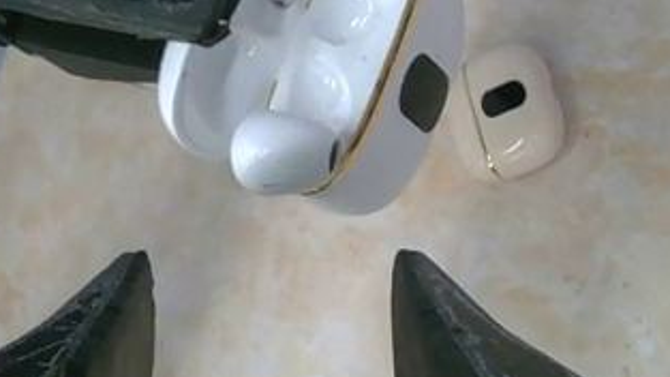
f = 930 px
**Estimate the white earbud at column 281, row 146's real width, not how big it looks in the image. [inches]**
about 0.7 inches

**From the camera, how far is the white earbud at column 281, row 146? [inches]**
about 6.2 inches

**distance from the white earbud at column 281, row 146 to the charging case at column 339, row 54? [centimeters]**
about 2.5 centimeters

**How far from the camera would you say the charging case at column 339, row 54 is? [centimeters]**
about 17.1 centimeters

